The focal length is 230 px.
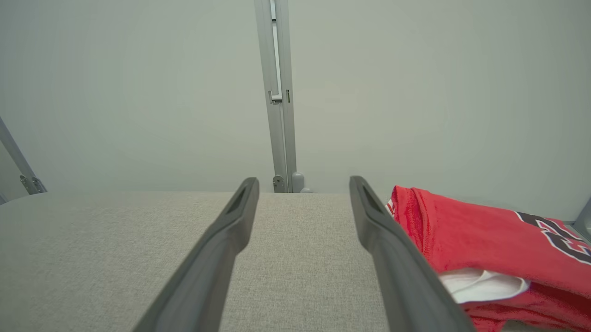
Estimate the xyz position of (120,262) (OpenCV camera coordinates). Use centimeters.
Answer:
(-21.9, 12.3, 27.8)

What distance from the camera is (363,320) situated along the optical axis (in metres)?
0.21

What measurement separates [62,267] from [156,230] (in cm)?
11.4

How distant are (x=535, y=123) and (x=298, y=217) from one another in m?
0.56

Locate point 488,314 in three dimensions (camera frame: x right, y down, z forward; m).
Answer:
(0.162, 0.125, 0.180)

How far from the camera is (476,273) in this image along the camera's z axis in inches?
7.24

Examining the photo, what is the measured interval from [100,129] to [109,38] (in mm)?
271

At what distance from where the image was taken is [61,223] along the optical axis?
0.35m

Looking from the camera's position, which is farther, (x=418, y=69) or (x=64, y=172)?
(x=64, y=172)

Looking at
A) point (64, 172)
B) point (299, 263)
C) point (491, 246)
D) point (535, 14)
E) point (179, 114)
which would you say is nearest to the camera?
point (491, 246)

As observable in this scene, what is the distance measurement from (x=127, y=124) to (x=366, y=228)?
0.76 metres

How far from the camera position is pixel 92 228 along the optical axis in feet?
1.11

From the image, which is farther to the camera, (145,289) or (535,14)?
(535,14)

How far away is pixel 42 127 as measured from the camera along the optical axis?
0.68 metres

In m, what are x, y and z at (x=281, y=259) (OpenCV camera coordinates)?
(-0.015, 0.115, 0.273)

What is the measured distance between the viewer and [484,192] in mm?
562

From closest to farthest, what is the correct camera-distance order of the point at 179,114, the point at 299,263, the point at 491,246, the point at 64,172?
the point at 491,246 → the point at 299,263 → the point at 179,114 → the point at 64,172

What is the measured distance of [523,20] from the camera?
1.301 ft

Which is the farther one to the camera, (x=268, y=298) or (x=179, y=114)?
(x=179, y=114)

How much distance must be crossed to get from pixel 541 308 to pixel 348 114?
44.3cm

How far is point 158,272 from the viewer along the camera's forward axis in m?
0.26

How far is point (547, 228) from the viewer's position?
0.737 feet

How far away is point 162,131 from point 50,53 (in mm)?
346
